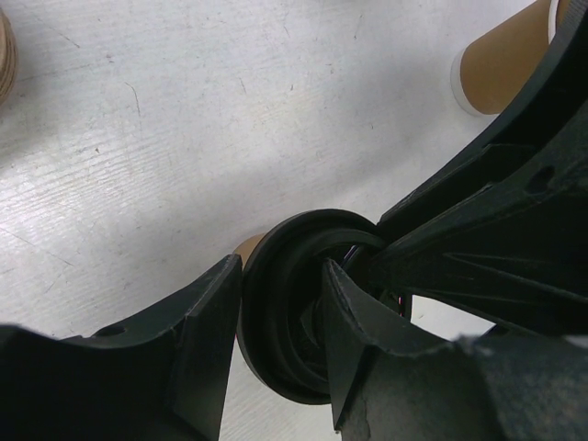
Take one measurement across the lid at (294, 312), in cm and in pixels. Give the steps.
Real size ≈ 8.0 cm
Edge pixels: (269, 386), (331, 208)
Size in pixels = √((331 − 269)² + (386 − 208)²) = 188 px
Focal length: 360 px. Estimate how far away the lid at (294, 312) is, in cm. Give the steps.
Depth = focal length × real size / size in pixels = 360 × 8.0 / 188 = 15.3 cm
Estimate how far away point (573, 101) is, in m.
0.121
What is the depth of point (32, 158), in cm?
19.2
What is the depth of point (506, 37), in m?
0.264
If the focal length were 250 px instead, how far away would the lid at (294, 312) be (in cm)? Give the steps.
Depth = focal length × real size / size in pixels = 250 × 8.0 / 188 = 10.6 cm
